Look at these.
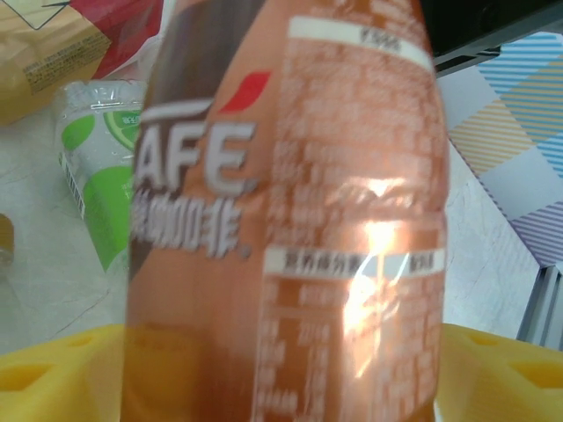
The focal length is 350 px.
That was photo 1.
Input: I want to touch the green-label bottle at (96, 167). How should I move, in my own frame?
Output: Move 9cm left, 2cm up and 9cm forward.
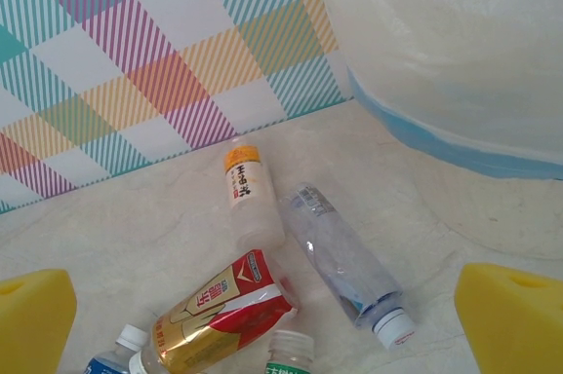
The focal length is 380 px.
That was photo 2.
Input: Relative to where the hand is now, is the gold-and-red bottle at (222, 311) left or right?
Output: Left for the gold-and-red bottle at (222, 311).
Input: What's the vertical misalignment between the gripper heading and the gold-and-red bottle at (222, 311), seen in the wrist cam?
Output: I'd say 23cm down.
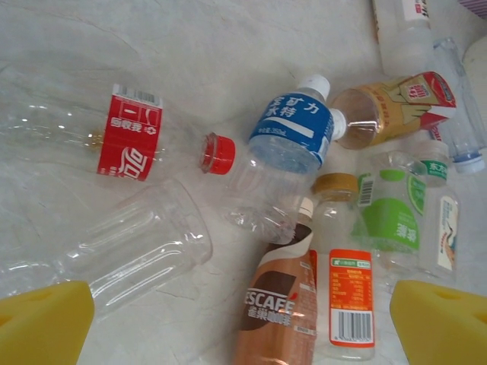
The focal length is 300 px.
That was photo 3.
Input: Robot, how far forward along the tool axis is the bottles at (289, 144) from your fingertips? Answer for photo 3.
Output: Around 16cm to go.
